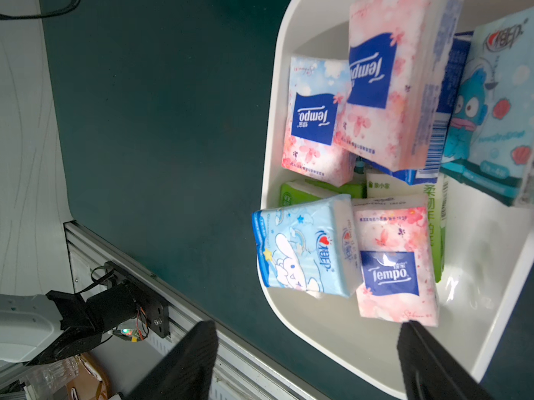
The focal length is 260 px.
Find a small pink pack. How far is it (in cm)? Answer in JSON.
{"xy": [404, 19], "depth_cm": 10.9}
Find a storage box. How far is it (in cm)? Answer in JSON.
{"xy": [496, 234], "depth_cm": 16.4}
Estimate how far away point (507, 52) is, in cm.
11.1
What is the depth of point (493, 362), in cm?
20.0
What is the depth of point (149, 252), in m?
0.44
